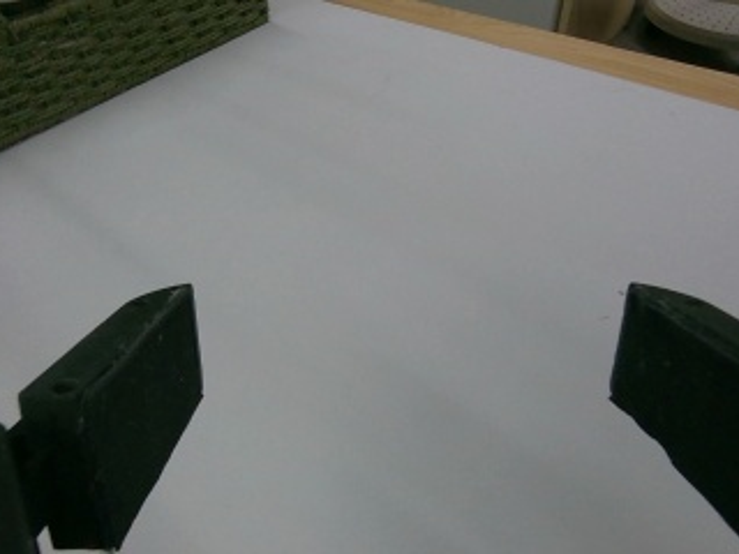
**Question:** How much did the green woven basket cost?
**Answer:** Can't tell from the photo.

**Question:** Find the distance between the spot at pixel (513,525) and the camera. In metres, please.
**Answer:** 0.178 m

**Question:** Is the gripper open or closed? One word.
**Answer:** Open

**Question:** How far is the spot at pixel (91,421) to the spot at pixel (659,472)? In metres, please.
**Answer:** 0.197 m

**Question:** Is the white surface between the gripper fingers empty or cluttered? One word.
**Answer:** Empty

